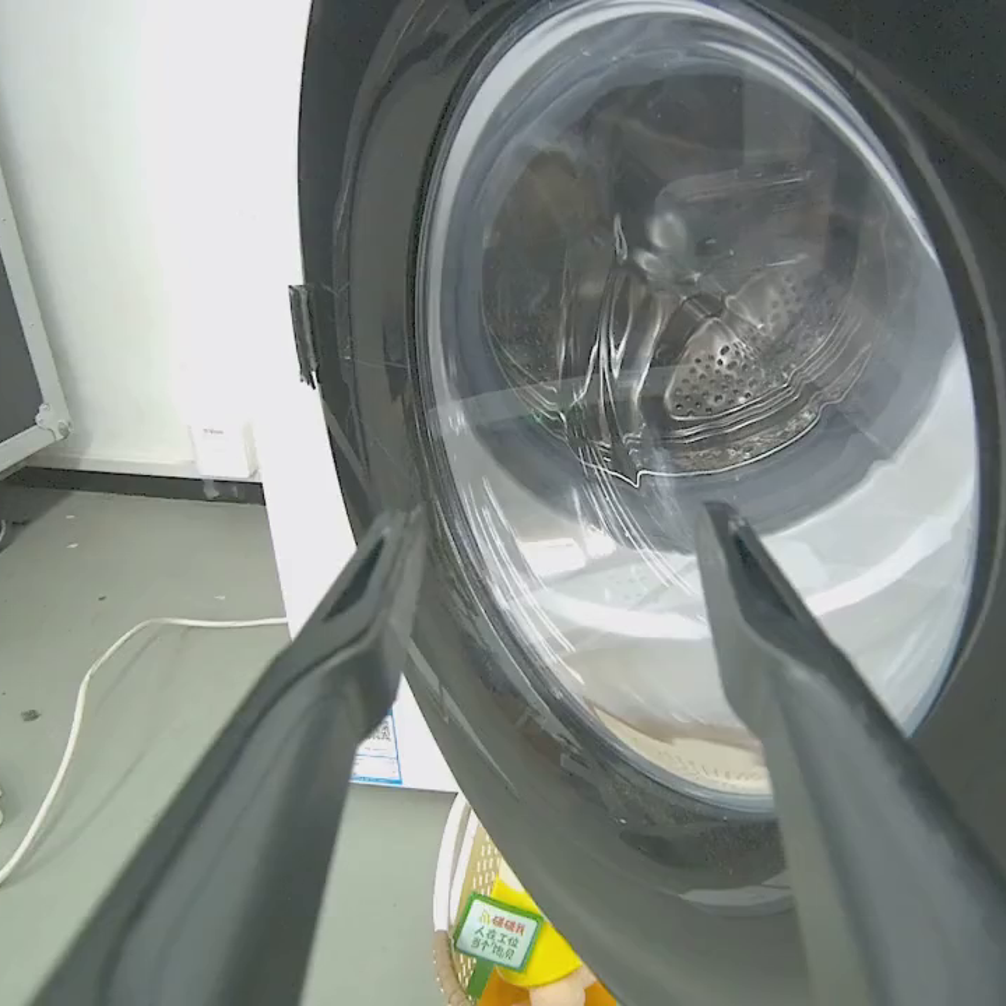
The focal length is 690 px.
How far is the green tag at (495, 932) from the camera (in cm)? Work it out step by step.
True span ≈ 4.7 cm
Endpoints: (463, 920), (531, 947)
Span in pixels = √((531 − 463)² + (947 − 920)²) = 73 px
Distance = focal length × true span ÷ span in pixels = 690 × 4.7 ÷ 73 = 44.4 cm
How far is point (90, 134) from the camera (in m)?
0.896
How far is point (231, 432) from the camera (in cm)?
109.4
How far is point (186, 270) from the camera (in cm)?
97.7
